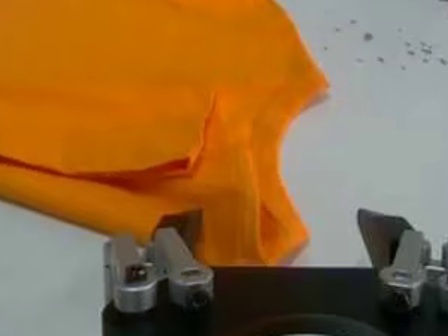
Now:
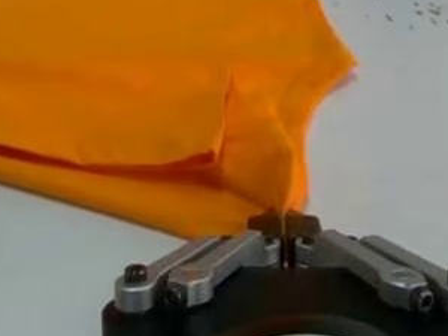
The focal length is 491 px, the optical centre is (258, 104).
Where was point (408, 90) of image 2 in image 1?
[401, 132]
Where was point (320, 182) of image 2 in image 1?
[315, 238]
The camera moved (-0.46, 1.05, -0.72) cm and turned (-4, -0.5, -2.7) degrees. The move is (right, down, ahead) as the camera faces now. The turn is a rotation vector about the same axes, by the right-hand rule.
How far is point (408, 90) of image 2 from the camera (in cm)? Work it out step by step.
Same point in image 1: (401, 132)
Lens distortion: small
Corrected for the turn = (401, 132) rotated by (4, 0.5, 2.7) degrees = (405, 105)
Parallax in y = 105 - 90 = 15 px
Pixels from centre = 105 - 104 = 1 px
Depth = (focal length * move down - pixels from centre * move ahead) / parallax = (491 * 1.05 - 1 * (-0.72)) / 15 = (515.55 - (-0.72)) / 15 = 516.27 / 15 = 34.4 cm
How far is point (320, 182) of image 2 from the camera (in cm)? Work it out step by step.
Same point in image 1: (315, 238)
Lens distortion: small
Corrected for the turn = (315, 238) rotated by (4, 0.5, 2.7) degrees = (313, 205)
Parallax in y = 205 - 182 = 23 px
Pixels from centre = 205 - 104 = 101 px
Depth = (focal length * move down - pixels from centre * move ahead) / parallax = (491 * 1.05 - 101 * (-0.72)) / 23 = (515.55 - (-72.72)) / 23 = 588.27 / 23 = 25.6 cm
